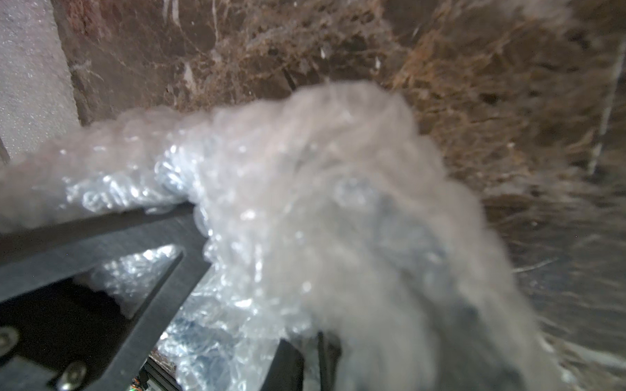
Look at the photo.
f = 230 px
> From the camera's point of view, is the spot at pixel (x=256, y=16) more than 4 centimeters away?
yes
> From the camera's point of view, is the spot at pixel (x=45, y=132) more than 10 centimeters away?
yes
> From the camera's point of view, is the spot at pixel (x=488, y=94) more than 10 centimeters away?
no
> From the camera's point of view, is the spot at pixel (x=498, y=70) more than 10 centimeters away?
no
